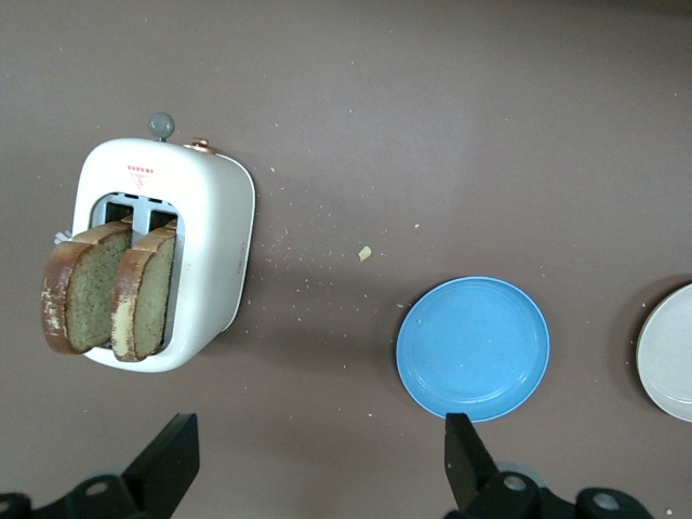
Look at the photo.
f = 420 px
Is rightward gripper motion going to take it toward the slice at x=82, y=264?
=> no
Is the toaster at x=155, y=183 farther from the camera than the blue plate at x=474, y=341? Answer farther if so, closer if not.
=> closer
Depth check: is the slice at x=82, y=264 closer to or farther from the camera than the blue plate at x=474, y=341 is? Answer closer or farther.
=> closer
